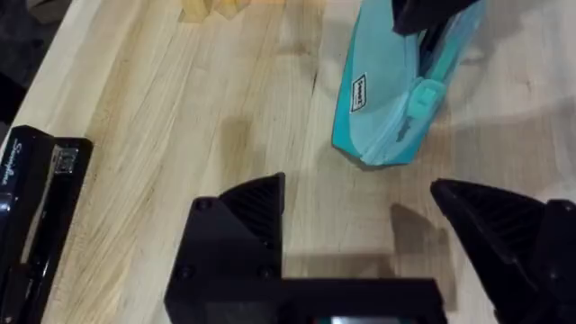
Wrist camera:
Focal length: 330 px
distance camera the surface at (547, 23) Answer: It's about 34.7 centimeters away.
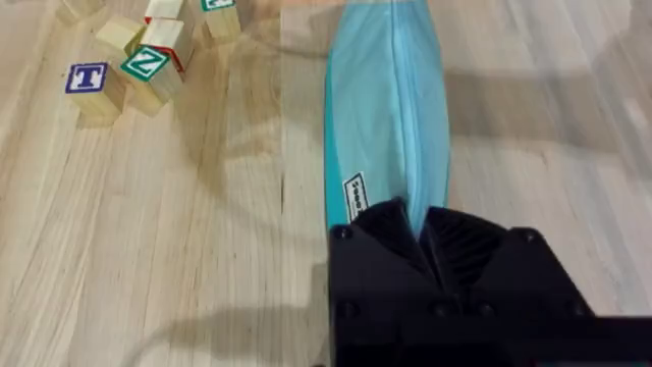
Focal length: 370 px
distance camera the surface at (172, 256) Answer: It's about 26.4 centimeters away.
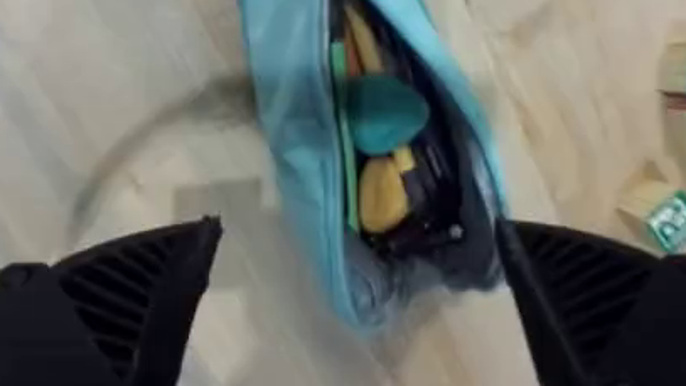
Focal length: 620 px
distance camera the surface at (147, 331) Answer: It's about 13.4 centimeters away.
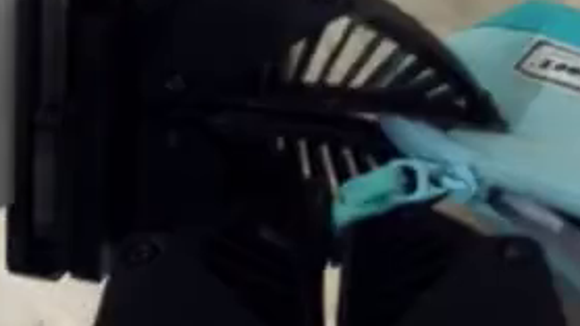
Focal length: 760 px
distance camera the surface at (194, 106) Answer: It's about 19.4 centimeters away.
